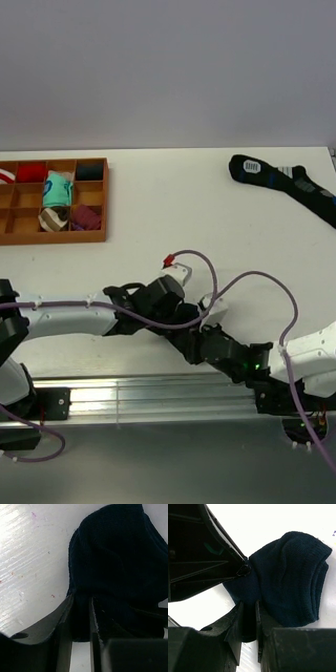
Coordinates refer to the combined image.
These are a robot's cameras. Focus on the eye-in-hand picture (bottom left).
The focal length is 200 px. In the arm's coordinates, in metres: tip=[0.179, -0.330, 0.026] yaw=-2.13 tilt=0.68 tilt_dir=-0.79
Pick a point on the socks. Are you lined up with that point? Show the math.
Socks: at (123, 556)
Going straight down, the gripper lands at: (82, 600)
Offset right in the picture ≈ 0.034 m
Offset up in the picture ≈ 0.033 m
Picture right, in the arm's axes = (cos(yaw), sin(yaw)) = (cos(-2.13), sin(-2.13)) = (-0.531, -0.848)
Picture up, in the arm's axes = (-sin(yaw), cos(yaw)) = (0.848, -0.531)
Move = offset right × picture right + offset up × picture up = 0.034 × (-0.531, -0.848) + 0.033 × (0.848, -0.531) = (0.010, -0.046) m
Goal = tip + move = (0.179, -0.330) + (0.010, -0.046) = (0.189, -0.376) m
Distance to move = √(0.010² + (-0.046)²) = 0.047 m
Lined up (within 0.02 m)? 0.047 ≥ 0.02, so no
